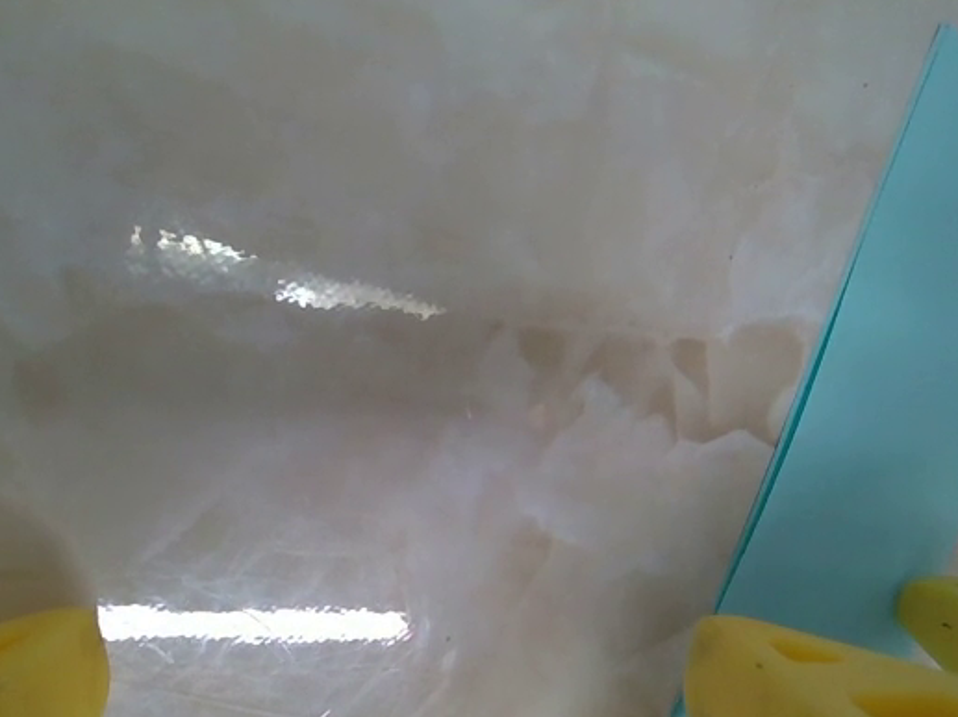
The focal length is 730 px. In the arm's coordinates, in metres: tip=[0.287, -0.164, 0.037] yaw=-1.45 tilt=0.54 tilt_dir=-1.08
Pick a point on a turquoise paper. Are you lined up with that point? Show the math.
Turquoise paper: at (882, 454)
Going straight down, the gripper lands at: (316, 559)
Offset right in the image ~ 0.150 m
Offset up in the image ~ -0.007 m (measured in the arm's xy plane; from this camera angle, the point appears above the landing spot)
Image right, in the arm's axes = (cos(yaw), sin(yaw)) = (cos(-1.45), sin(-1.45)) = (0.121, -0.993)
Image up, in the arm's axes = (-sin(yaw), cos(yaw)) = (0.993, 0.121)
Move = offset right * image right + offset up * image up = 0.150 * (0.121, -0.993) + (-0.007) * (0.993, 0.121) = (0.011, -0.150) m
New position = tip + move = (0.287, -0.164) + (0.011, -0.150) = (0.298, -0.314) m
Distance to move = sqrt(0.011**2 + (-0.150)**2) = 0.150 m
Lined up (within 0.02 m)? 0.150 >= 0.02, so no
